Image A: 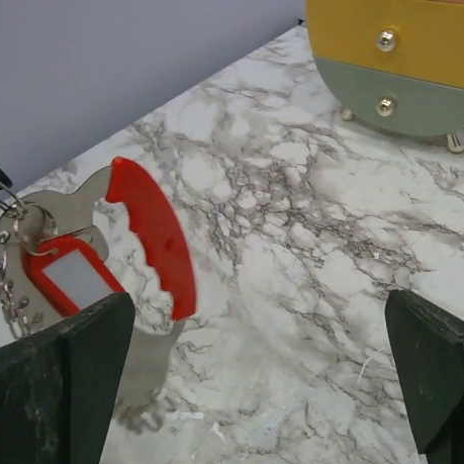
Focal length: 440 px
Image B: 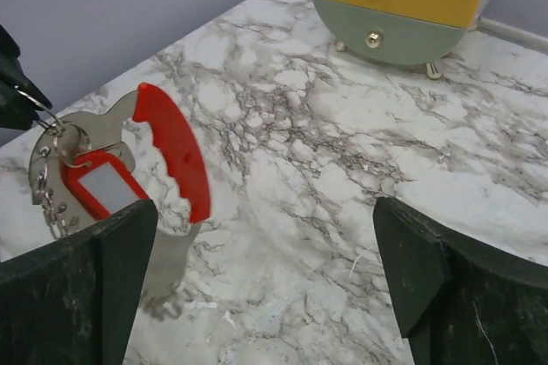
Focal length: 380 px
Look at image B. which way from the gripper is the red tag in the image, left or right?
left

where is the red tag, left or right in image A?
left

